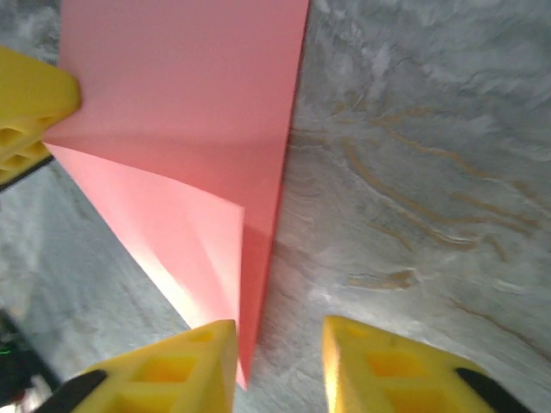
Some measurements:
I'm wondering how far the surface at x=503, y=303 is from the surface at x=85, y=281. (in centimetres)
27.4
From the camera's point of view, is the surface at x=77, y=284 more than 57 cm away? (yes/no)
no
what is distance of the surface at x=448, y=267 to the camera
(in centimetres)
10.0
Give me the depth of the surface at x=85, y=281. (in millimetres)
262
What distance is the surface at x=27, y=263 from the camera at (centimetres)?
34.8
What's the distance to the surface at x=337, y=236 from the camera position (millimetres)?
122
